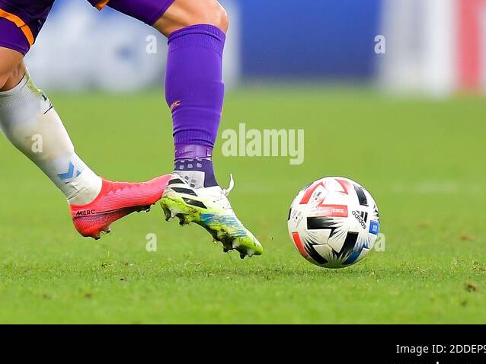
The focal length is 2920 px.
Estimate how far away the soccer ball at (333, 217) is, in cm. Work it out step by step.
Opposite edges: (287, 222), (379, 222)
Actual size ~ 29.3 cm
Apparent size = 379 - 287 = 92 px
Distance = focal length * actual size / apparent size = 2920 * 29.3 / 92 = 930.0 cm
